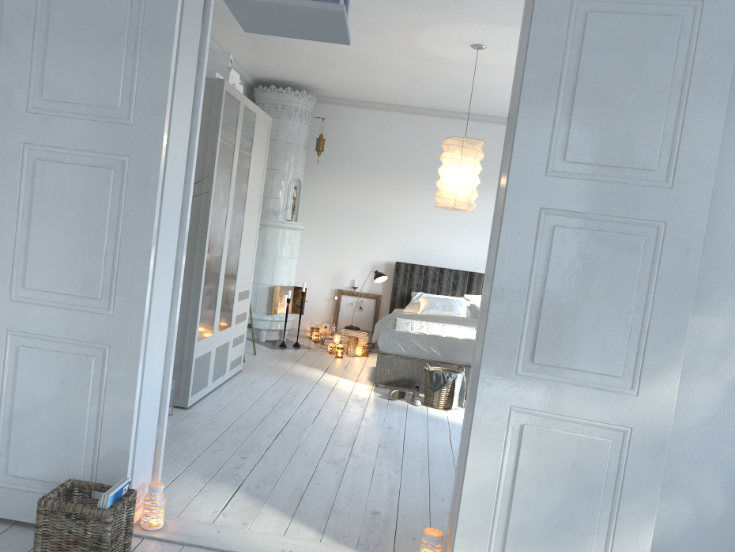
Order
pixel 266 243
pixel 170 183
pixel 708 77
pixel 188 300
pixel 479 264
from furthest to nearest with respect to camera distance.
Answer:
pixel 479 264
pixel 266 243
pixel 188 300
pixel 170 183
pixel 708 77

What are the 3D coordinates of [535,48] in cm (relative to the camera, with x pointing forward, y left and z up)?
(248, -59, 79)

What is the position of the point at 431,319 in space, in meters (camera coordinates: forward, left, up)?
(6.79, -0.62, -0.43)

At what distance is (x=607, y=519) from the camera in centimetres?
247

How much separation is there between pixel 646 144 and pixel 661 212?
0.24 meters

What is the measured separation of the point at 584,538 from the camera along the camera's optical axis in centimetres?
249

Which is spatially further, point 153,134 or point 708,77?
point 153,134

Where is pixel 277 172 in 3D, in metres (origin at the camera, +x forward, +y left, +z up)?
(7.56, 0.98, 1.12)

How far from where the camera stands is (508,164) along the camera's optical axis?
8.53 feet

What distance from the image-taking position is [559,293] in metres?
2.48

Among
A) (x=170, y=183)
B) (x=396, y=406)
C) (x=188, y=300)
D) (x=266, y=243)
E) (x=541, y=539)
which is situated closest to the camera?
(x=541, y=539)

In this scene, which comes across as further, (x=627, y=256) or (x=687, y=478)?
(x=687, y=478)

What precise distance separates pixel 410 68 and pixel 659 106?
163 inches

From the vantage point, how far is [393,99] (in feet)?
25.5

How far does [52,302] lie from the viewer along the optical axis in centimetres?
266

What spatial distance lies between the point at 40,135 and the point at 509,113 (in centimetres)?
182

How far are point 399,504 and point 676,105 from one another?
87.2 inches

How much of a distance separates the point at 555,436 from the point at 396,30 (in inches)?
142

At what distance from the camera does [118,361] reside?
265 centimetres

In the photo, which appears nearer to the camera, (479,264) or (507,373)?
(507,373)

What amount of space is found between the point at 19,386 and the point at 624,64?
2.52m

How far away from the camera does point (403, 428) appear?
492 cm

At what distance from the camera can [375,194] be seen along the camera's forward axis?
8.20 meters
